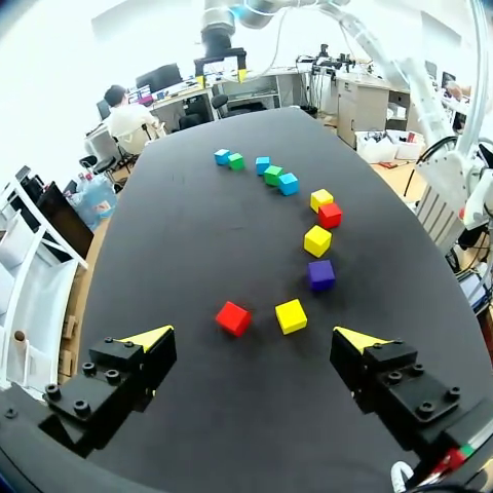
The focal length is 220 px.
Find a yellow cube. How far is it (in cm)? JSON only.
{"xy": [291, 315], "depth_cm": 24.7}
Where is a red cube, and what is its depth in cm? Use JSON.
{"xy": [234, 318], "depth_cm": 25.4}
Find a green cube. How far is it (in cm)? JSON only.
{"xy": [273, 172], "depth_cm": 42.7}
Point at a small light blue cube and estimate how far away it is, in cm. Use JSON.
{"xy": [289, 184], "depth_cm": 40.0}
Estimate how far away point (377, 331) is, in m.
0.238
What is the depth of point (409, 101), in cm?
140.8
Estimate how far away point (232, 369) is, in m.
0.241
